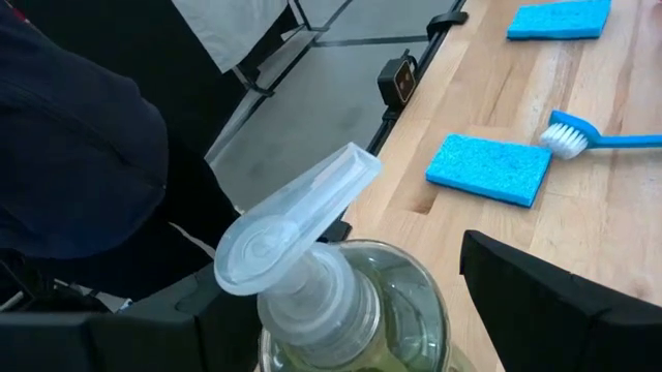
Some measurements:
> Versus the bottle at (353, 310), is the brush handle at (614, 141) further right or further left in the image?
Right.
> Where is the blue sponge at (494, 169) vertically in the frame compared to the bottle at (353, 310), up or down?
Up.
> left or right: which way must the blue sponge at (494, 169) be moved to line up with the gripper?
Left.
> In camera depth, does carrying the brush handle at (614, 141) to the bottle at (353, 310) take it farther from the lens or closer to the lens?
Closer.
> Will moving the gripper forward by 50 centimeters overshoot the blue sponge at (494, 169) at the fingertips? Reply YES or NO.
YES.
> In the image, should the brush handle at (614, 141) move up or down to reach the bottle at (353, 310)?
Down.
